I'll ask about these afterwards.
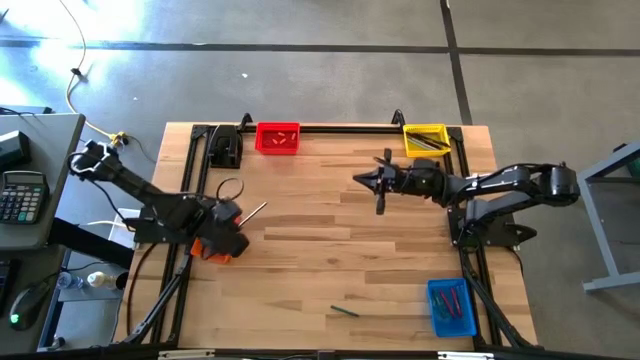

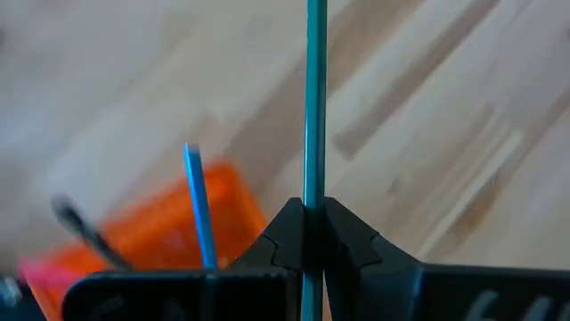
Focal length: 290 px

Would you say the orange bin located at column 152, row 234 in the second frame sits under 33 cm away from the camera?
yep
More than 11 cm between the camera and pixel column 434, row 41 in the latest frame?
yep
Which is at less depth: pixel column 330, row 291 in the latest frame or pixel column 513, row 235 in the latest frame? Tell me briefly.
Pixel column 330, row 291 in the latest frame is in front.
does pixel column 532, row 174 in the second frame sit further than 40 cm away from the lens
nope
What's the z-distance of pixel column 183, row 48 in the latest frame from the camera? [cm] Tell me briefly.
I'd say 22 cm.
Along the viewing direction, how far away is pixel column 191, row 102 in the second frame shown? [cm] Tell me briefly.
Its depth is about 21 cm.
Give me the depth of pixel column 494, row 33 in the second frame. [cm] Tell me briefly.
Roughly 24 cm.
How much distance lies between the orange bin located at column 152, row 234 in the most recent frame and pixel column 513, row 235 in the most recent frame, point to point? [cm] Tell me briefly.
27 cm or so.
